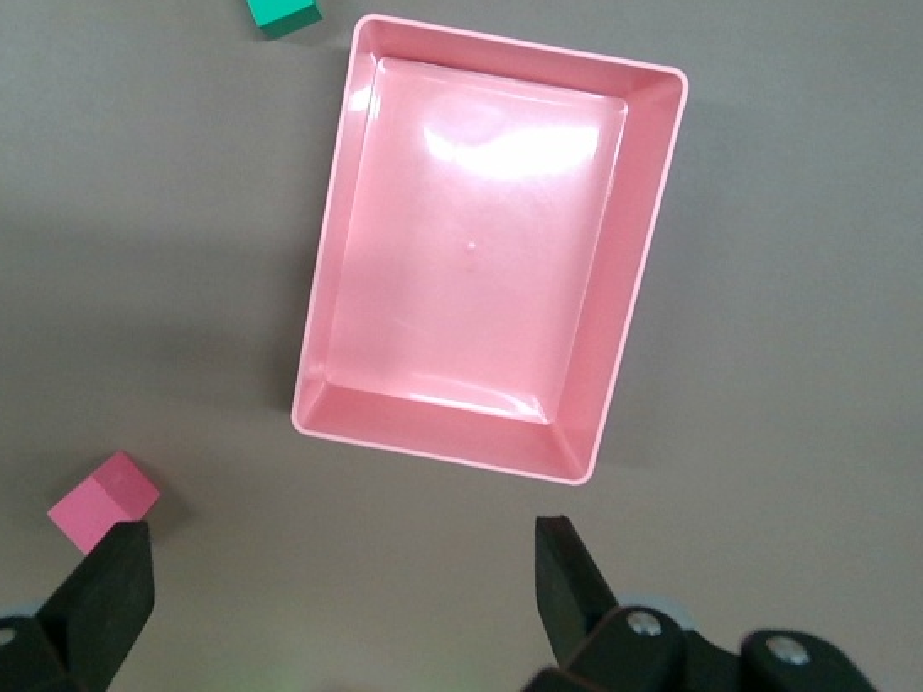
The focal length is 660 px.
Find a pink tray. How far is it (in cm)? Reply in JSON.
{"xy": [501, 169], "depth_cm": 56.9}
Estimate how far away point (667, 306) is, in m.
0.583
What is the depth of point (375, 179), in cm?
57.8
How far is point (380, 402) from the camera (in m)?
0.595
